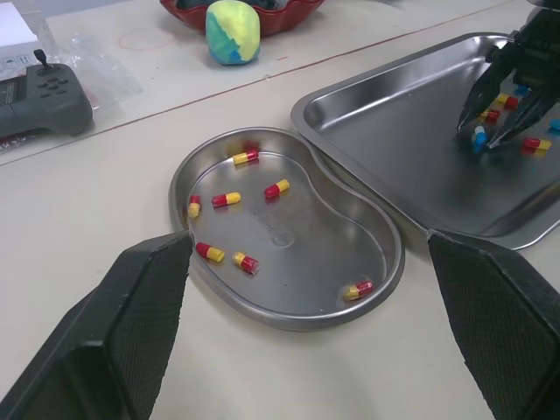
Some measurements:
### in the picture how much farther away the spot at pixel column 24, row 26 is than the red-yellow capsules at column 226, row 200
roughly 0.097 meters

